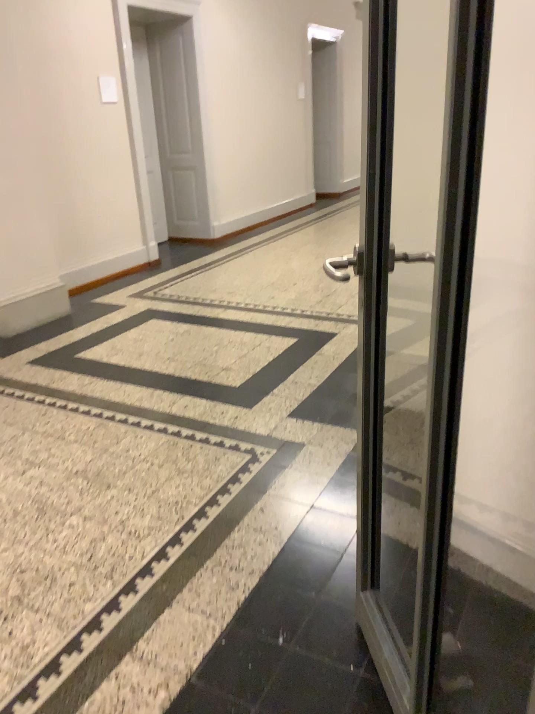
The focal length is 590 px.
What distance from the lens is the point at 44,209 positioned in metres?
4.44

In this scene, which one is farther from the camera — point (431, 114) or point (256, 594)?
point (431, 114)

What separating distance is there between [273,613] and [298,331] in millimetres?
2451

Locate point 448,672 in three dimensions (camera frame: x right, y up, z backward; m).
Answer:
(0.36, -0.63, -1.17)

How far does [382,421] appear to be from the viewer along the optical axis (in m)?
2.19

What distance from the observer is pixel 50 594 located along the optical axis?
1.85 metres

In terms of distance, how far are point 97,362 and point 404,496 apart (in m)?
2.10

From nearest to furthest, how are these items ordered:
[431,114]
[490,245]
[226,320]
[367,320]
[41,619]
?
[367,320] < [490,245] < [41,619] < [431,114] < [226,320]

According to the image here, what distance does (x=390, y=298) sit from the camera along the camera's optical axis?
2877 millimetres

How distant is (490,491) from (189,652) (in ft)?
3.28

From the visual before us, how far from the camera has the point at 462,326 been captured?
0.96 m

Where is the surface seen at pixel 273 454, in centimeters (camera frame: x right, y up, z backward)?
(3, -46, -257)

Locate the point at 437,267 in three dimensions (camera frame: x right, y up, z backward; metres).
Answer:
(0.27, 0.13, -0.94)

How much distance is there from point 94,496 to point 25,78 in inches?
130

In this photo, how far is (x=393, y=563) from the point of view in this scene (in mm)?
1845

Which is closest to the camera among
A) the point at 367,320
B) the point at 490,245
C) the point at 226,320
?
the point at 367,320

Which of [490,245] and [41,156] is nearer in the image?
[490,245]

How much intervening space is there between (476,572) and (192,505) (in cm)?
103

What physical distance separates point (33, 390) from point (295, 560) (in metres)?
2.00

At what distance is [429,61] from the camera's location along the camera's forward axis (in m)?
2.36

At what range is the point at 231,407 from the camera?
302 centimetres

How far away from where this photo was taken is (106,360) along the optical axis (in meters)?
3.69

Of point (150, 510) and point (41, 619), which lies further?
point (150, 510)
